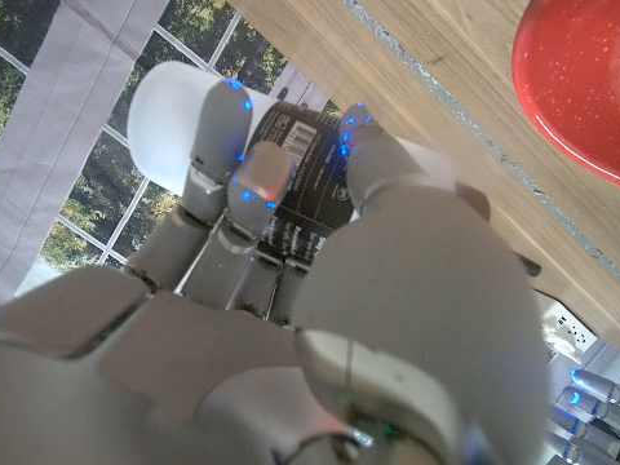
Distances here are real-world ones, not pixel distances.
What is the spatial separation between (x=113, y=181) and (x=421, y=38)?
0.57 metres

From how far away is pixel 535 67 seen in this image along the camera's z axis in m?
0.18

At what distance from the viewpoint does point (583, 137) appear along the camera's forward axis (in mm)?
197

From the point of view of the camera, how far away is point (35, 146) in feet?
1.69

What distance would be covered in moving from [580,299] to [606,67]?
533 mm

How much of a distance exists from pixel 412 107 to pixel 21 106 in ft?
2.27

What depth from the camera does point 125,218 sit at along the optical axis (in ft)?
1.83

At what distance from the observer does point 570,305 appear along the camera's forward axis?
2.054 feet

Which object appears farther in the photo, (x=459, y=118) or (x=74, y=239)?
(x=74, y=239)

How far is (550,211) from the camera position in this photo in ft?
1.28

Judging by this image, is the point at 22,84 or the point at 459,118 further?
the point at 22,84

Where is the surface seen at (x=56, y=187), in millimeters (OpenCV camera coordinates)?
(-512, -83, 533)

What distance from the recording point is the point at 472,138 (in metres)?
0.37

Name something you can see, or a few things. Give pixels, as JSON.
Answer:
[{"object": "oil cruet", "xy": [295, 168]}]

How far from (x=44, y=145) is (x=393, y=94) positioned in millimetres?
638

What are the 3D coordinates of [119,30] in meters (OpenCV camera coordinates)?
(-0.350, -0.342, 0.505)

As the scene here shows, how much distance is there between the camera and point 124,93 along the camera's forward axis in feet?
1.72

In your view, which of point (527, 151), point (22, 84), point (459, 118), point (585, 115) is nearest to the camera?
point (585, 115)
